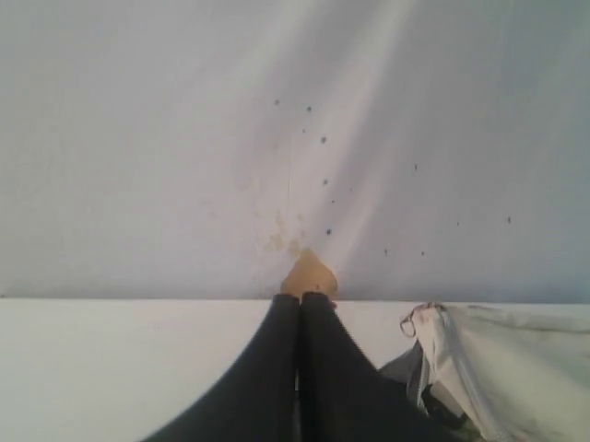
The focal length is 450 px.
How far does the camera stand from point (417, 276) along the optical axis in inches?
36.21

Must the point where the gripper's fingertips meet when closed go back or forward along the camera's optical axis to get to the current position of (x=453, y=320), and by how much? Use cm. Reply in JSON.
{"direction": "forward", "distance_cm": 41.9}

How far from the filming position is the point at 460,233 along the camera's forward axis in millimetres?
882

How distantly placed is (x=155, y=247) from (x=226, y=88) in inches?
13.61

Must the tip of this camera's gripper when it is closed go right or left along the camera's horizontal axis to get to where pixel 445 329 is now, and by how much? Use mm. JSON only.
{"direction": "right", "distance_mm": 171}

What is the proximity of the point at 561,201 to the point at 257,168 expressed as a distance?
569mm

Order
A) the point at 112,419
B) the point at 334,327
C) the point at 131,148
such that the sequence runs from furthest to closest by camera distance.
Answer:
1. the point at 131,148
2. the point at 112,419
3. the point at 334,327

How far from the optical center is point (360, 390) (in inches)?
2.90

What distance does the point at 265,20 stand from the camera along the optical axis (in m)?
0.764

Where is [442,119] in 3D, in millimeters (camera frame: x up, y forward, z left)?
(144, 805, -262)

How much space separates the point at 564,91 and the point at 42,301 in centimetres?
104.9

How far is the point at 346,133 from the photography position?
2.692 ft

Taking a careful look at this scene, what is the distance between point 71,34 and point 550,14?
0.791 meters

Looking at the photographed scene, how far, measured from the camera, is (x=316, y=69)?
0.787m

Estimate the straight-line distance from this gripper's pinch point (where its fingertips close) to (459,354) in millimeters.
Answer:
444

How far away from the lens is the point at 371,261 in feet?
2.983

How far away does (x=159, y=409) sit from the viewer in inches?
24.66

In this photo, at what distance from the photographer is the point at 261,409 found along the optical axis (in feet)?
0.220

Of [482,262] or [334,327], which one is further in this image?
[482,262]

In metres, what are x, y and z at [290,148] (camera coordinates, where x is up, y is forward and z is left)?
(0.096, 0.834, 0.007)

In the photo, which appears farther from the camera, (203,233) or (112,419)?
(203,233)

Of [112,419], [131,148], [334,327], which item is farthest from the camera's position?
[131,148]

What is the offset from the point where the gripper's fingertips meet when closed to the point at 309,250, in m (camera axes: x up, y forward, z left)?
(-0.067, 0.784, -0.027)

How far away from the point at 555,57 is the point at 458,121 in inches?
7.15

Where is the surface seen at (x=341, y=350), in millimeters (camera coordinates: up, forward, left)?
(-29, 87, -9)

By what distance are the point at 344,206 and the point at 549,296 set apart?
0.464m
